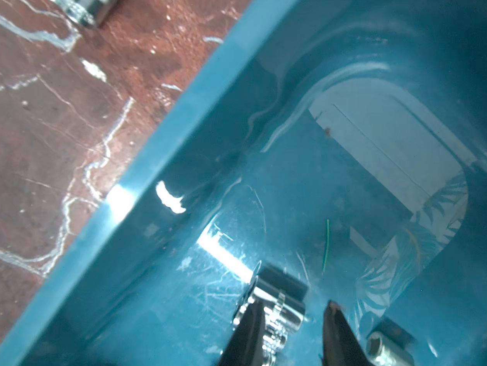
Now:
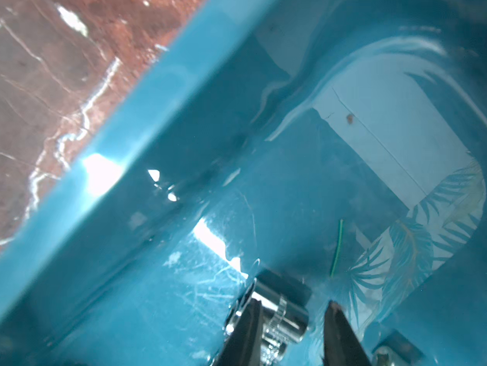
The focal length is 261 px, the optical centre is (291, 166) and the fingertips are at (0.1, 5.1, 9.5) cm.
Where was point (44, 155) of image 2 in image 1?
[74, 182]
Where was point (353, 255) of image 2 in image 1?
[343, 252]
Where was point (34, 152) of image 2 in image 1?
[66, 180]
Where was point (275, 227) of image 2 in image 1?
[272, 230]
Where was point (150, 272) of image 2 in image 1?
[166, 277]
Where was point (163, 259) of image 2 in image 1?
[176, 264]
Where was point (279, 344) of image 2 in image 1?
[280, 334]
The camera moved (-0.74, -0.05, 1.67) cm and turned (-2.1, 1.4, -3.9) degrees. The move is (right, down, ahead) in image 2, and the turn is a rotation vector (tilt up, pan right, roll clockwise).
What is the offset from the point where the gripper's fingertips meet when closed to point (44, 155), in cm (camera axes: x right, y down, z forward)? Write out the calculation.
Match in image 1: (74, 182)
Lens distortion: small
Corrected for the turn = (74, 182) rotated by (2.1, -1.4, 3.9) degrees = (63, 157)
Parallax in x = 63 - 44 = 19 px
Pixels from centre = 63 - 291 = -228 px
Depth = (focal length * move right - pixels from centre * move ahead) / parallax = (261 * (-0.74) - (-228) * 1.67) / 19 = (-193.14 - (-380.76)) / 19 = 187.62 / 19 = 9.9 cm
Right of the camera = (x - centre x) * depth / focal length = (44 - 291) * 9.9 / 261 = -9.4 cm
Down from the camera = (y - centre y) * depth / focal length = (155 - 166) * 9.9 / 261 = -0.4 cm
Offset = (right, down, depth) - fingertips = (-9.4, -0.4, 9.9) - (0.1, 5.1, 9.5) = (-9.5, -5.5, 0.4) cm
Would the fingertips close on that exact spot? no
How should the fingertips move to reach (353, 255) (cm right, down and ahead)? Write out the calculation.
Match in image 1: (343, 252)
Lens distortion: small
Corrected for the turn = (343, 252) rotated by (2.1, -1.4, 3.9) degrees = (330, 244)
Parallax in x = 330 - 353 = -23 px
Pixels from centre = 330 - 291 = 39 px
Depth = (focal length * move right - pixels from centre * move ahead) / parallax = (261 * (-0.74) - 39 * 1.67) / (-23) = (-193.14 - 65.13) / (-23) = -258.27 / (-23) = 11.2 cm
Right of the camera: about 2.7 cm
Down from the camera: about 3.6 cm
Offset = (right, down, depth) - fingertips = (2.7, 3.6, 11.2) - (0.1, 5.1, 9.5) = (2.6, -1.5, 1.7) cm
Would the fingertips close on that exact spot? no
